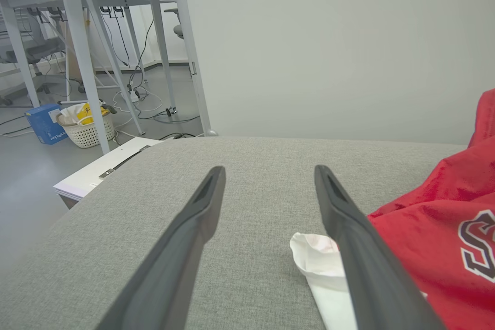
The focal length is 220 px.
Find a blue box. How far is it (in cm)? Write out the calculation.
Position in the image: (50, 132)
Edges: (40, 106), (53, 143)
Apparent span = √((53 - 40)² + (143 - 106)²) = 39 px
Real span ≈ 22.1 cm
Distance = focal length × real span / apparent span = 220 × 22.1 / 39 = 124.7 cm
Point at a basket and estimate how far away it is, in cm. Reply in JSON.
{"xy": [83, 134], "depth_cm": 119.4}
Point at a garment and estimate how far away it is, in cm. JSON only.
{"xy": [465, 229], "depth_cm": 17.3}
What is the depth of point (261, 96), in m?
0.635
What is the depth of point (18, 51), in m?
1.141
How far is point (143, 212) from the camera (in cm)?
27.6
